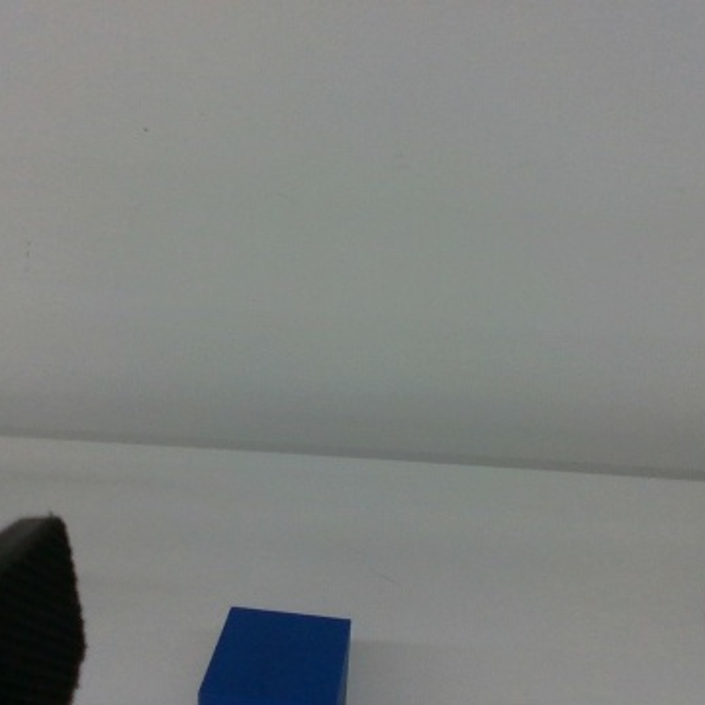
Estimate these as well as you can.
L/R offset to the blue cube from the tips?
4.2 cm to the left.
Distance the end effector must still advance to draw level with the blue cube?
~20.2 cm.
